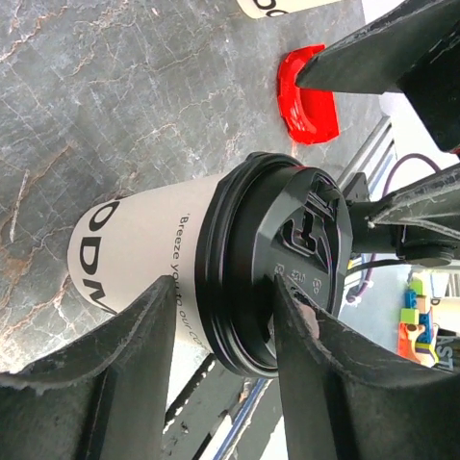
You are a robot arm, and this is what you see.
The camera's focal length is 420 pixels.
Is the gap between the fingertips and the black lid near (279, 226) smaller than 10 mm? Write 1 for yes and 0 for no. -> 0
